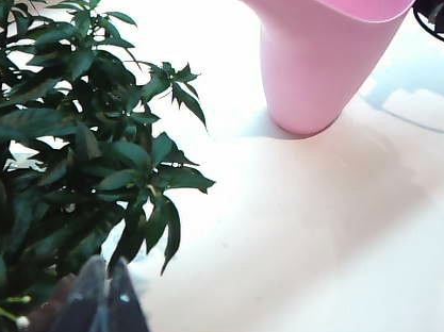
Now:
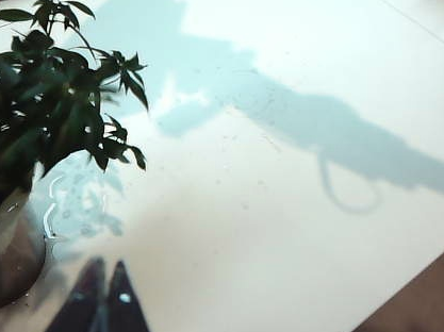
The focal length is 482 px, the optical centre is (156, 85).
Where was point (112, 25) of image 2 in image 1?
[162, 33]
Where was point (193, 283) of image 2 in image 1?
[260, 319]
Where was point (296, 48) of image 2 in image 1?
hidden
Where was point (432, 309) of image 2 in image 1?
out of view
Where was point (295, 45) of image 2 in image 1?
hidden
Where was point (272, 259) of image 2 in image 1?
[347, 293]
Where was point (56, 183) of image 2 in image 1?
hidden
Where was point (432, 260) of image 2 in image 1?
out of view
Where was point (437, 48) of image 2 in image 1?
out of view
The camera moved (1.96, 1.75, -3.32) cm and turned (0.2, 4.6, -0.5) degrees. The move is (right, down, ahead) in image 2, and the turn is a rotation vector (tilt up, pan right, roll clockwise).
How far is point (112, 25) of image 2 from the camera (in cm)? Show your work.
Same point in image 1: (162, 33)
Lens distortion: small
Corrected for the turn = (162, 33) rotated by (-0.2, -4.6, 0.5) degrees = (124, 34)
Shift in x = 124 - 112 = 12 px
Pixels from centre = 124 - 156 = -32 px
Depth = (focal length * move right - pixels from centre * move ahead) / shift = (482 * 1.96 - (-32) * (-3.32)) / 12 = (944.72 - 106.24) / 12 = 838.48 / 12 = 69.9 cm
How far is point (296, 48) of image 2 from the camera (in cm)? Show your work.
Same point in image 1: hidden, so can't triangulate
Depth ≈ 68.7 cm
